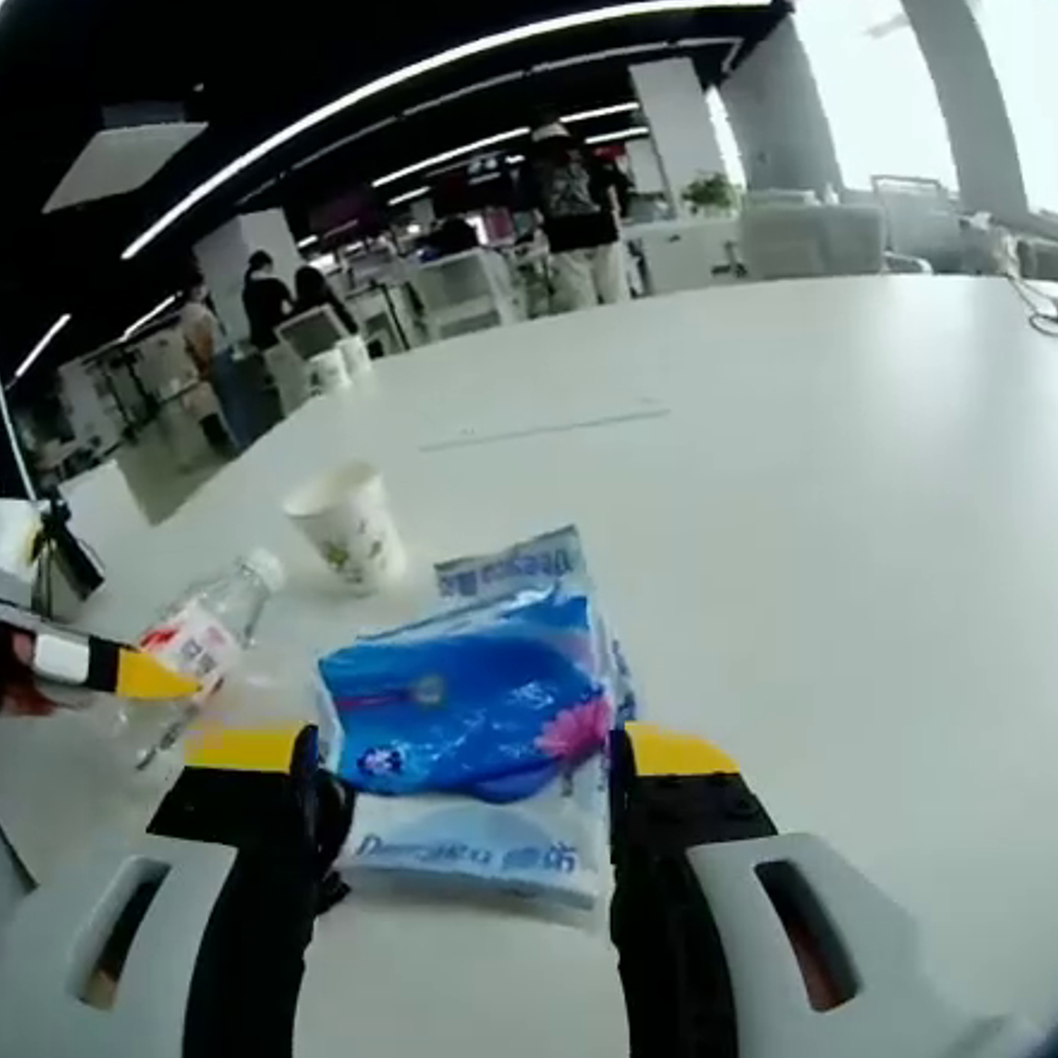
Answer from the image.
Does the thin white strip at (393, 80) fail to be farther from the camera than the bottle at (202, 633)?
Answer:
No.
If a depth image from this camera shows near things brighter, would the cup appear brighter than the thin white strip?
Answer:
Yes.
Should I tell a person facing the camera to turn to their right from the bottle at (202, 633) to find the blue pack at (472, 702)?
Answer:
No.
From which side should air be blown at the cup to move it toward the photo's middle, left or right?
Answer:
Left.
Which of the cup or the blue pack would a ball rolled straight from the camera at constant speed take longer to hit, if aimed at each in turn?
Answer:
The cup.
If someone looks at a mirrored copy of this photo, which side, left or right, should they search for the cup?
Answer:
Right.
